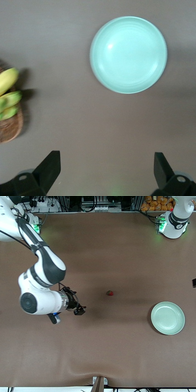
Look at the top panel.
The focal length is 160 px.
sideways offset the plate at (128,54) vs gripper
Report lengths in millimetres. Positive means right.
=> 41
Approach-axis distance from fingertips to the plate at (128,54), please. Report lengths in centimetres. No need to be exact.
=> 29
